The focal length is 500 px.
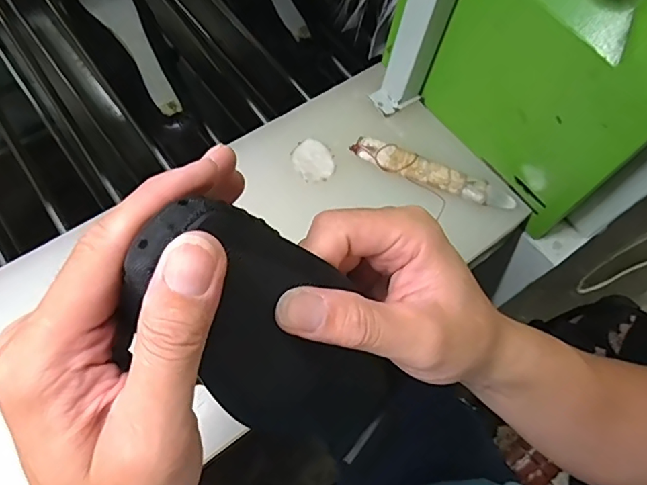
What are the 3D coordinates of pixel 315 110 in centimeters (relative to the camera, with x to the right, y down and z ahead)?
(-0.9, -14.0, 53.7)

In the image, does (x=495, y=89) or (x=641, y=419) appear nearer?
(x=641, y=419)

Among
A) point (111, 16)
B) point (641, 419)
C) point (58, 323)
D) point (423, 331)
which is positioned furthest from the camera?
point (111, 16)

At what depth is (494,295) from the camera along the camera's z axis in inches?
23.48

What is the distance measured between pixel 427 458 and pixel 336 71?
46.6 cm

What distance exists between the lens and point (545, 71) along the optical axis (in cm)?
41.5

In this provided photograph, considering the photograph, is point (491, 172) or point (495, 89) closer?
point (495, 89)

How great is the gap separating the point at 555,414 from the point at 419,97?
0.356 metres

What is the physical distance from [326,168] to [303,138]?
0.043 meters

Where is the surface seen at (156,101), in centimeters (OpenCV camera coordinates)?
(-18.4, -15.6, 54.7)

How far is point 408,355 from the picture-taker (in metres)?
0.226

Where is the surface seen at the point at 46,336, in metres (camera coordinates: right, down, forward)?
(-0.089, 0.030, 0.157)

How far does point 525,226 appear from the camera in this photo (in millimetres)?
530

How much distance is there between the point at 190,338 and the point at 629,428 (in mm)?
299

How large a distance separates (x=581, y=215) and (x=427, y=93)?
0.203m

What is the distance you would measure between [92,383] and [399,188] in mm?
379

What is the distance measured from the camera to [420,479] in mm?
543

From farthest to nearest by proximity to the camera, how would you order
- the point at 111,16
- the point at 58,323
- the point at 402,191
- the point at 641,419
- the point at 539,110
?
the point at 111,16, the point at 402,191, the point at 539,110, the point at 641,419, the point at 58,323

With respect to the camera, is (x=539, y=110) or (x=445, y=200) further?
(x=445, y=200)

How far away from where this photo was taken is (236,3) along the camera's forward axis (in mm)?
642

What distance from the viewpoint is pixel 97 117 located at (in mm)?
807

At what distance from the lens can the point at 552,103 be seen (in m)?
0.427

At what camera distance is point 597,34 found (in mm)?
373
